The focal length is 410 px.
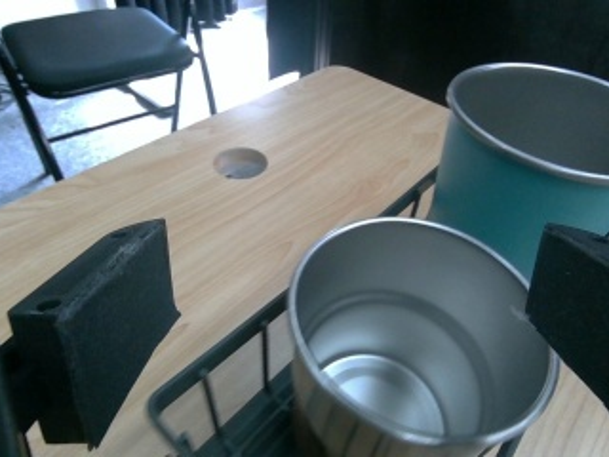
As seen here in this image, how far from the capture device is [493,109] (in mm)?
189

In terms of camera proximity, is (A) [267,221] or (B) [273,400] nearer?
(B) [273,400]

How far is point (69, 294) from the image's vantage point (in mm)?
65

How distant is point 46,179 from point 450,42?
1.305 m

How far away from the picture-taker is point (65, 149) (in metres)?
1.386

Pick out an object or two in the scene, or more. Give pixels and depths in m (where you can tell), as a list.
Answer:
- teal cup (518, 179): 0.137 m
- silver cup (423, 322)

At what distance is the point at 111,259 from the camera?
76 millimetres

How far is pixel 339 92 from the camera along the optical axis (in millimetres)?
500

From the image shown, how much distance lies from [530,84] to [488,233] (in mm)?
79

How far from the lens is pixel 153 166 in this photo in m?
0.377

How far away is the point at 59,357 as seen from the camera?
0.062 meters

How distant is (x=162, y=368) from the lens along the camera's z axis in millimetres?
240

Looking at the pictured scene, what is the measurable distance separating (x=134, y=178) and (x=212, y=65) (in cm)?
170.0

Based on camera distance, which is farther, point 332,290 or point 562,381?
point 562,381

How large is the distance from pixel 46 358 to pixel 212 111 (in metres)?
1.123

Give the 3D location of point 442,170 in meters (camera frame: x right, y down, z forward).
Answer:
(0.059, -0.025, 0.174)

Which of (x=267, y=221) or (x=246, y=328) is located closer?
(x=246, y=328)

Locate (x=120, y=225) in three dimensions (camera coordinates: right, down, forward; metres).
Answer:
(-0.142, -0.002, 0.321)
